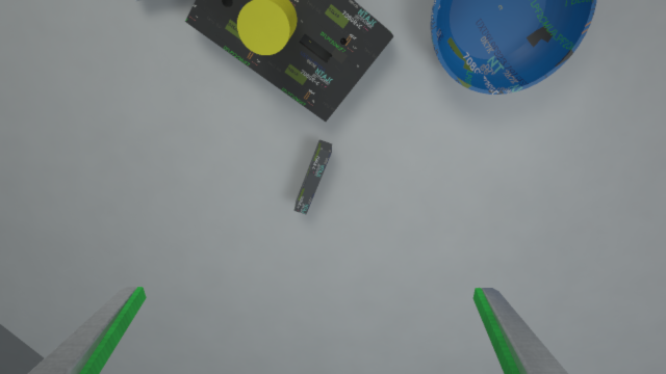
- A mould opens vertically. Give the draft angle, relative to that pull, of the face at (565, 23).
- 30°
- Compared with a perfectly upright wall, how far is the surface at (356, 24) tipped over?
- 90°
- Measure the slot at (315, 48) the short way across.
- 1.0 cm
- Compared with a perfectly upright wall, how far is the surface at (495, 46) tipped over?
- 90°
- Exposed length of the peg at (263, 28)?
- 5.5 cm
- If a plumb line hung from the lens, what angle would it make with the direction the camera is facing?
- 31°
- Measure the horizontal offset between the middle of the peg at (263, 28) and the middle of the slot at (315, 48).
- 4.6 cm
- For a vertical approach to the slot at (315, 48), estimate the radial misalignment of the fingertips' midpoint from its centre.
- 1.7 cm
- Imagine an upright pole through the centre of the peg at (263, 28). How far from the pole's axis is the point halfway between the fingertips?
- 6.2 cm
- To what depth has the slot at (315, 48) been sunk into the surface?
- 0.8 cm
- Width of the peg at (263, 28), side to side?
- 4.2 cm
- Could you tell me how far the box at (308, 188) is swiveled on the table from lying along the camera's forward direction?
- 18°
